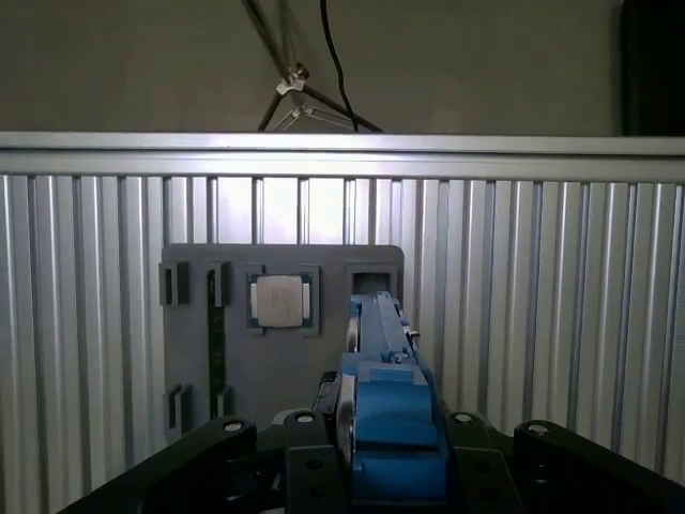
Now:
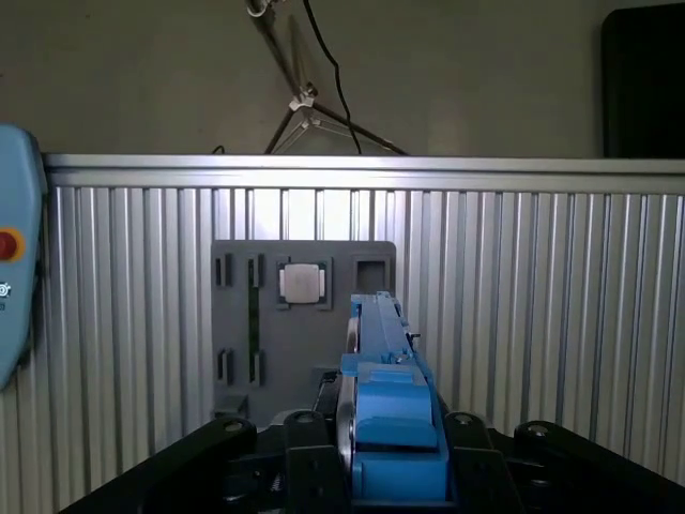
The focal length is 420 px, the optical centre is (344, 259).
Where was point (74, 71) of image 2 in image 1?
[39, 50]
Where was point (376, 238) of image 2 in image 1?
[377, 241]
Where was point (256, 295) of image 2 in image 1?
[220, 316]
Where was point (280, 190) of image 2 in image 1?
[253, 178]
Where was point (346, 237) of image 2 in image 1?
[338, 240]
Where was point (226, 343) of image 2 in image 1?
[182, 376]
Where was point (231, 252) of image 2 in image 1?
[187, 260]
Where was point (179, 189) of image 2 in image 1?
[120, 176]
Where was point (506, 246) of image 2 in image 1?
[545, 253]
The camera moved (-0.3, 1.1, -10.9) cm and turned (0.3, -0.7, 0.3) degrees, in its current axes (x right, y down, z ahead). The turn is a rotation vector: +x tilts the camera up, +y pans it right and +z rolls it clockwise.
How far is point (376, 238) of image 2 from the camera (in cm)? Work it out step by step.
Match in image 1: (377, 241)
Lens distortion: small
With the camera's turn undone = (377, 241) rotated by (-0.3, 0.7, -0.3) degrees = (382, 243)
Shift in x = 382 - 376 = 6 px, too small to triangulate
Depth ≈ 46.9 cm
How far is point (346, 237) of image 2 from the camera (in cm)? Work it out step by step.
Match in image 1: (338, 240)
Lens distortion: small
With the camera's turn undone = (338, 240) rotated by (-0.3, 0.7, -0.3) degrees = (343, 242)
Shift in y = 242 - 237 = 5 px, too small to triangulate
Depth ≈ 46.9 cm
